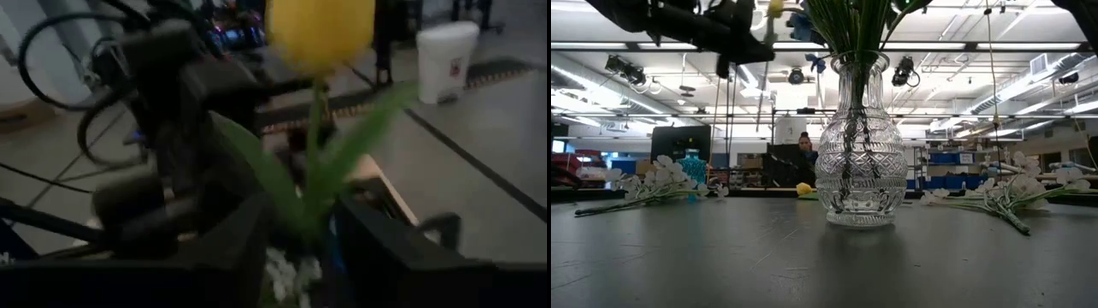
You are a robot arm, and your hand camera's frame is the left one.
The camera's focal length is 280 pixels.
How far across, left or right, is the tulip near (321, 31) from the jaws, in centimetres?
0.6 cm to the right.
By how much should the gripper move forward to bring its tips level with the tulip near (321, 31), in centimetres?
1.0 cm.
